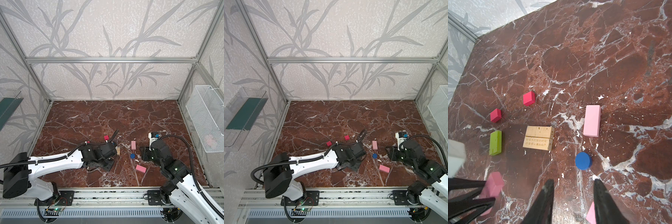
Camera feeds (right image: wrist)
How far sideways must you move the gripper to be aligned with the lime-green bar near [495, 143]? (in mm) 210mm to the left
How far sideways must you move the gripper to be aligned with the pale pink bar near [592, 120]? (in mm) 43mm to the right
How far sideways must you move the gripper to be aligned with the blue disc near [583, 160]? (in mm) 24mm to the right
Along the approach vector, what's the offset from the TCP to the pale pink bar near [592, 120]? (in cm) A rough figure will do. 16cm
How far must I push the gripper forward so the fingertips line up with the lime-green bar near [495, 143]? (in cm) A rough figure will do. 22cm
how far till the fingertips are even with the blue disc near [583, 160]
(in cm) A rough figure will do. 11cm
